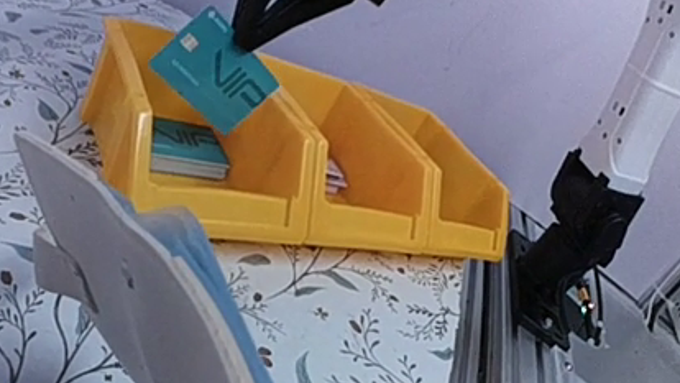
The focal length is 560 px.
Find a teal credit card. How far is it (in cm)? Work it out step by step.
Location: (219, 78)
Edges: (187, 99), (239, 48)
Size in the image = √((239 − 187)² + (99 − 48)²) = 73 px
Actual size ≈ 4.6 cm
Distance from the camera = focal length × actual size ÷ size in the image = 560 × 4.6 ÷ 73 = 35.3 cm
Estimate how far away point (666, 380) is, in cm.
57.3
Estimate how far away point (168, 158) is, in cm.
37.8
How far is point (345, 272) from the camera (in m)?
0.407
